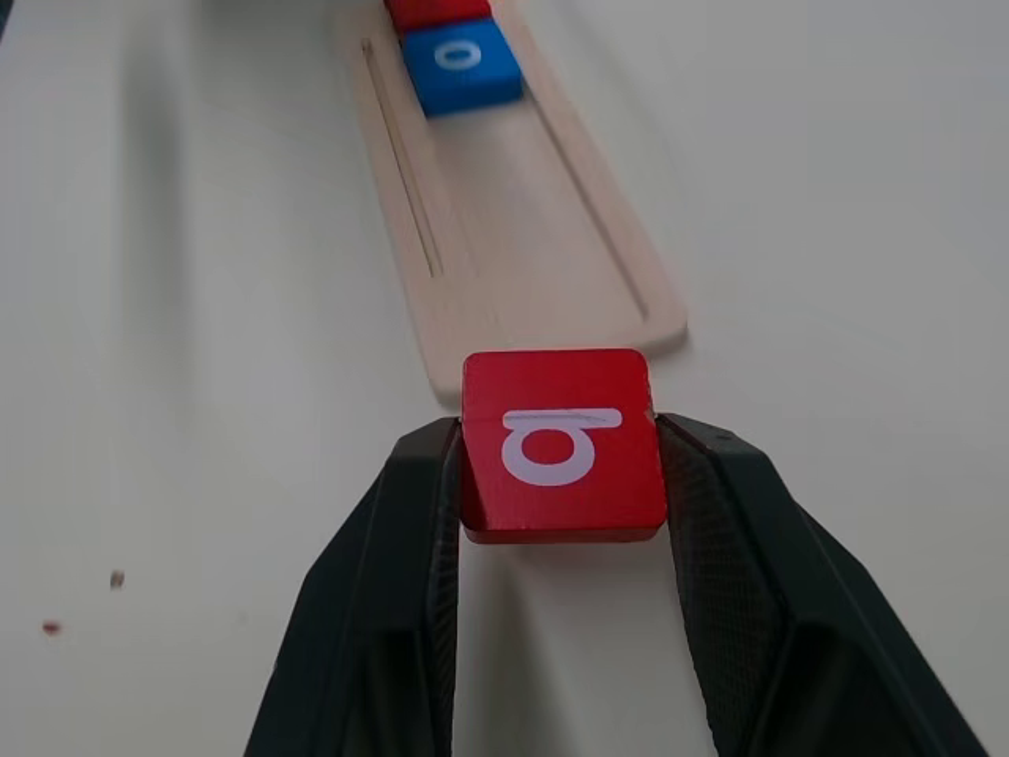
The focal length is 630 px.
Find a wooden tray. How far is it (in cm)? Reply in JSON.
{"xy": [524, 251], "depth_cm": 15.6}
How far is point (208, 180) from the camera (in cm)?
17.4
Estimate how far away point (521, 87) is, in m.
0.18
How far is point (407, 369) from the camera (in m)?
0.14
